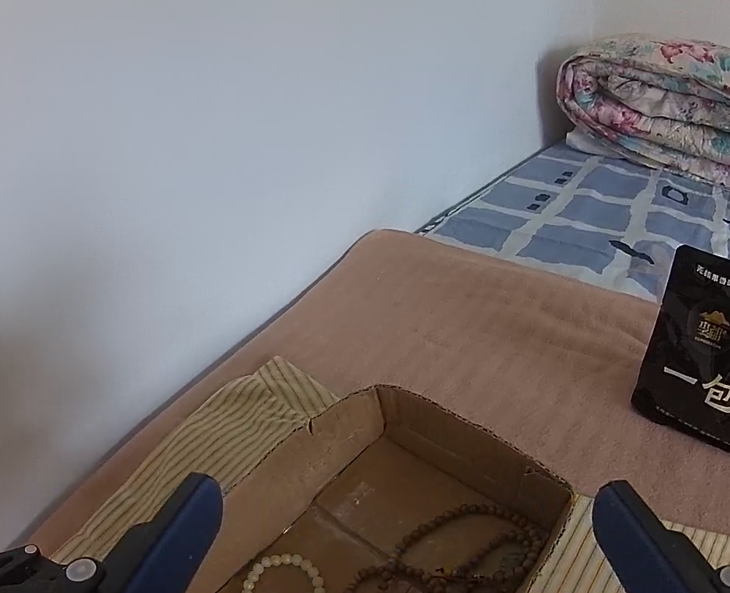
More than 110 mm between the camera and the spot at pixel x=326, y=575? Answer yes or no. yes
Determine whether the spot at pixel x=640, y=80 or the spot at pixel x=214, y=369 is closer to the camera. spot at pixel x=214, y=369
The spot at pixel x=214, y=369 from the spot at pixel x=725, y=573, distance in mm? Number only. 480
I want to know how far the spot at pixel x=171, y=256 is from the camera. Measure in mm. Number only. 409
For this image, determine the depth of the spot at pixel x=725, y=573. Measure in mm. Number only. 51
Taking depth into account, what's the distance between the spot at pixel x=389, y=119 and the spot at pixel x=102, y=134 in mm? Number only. 385
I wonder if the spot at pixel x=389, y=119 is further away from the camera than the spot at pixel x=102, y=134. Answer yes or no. yes
